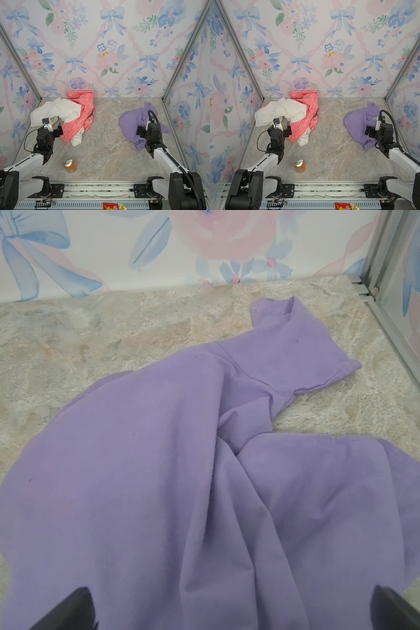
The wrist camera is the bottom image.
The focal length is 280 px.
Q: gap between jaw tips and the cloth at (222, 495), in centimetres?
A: 11.1 centimetres
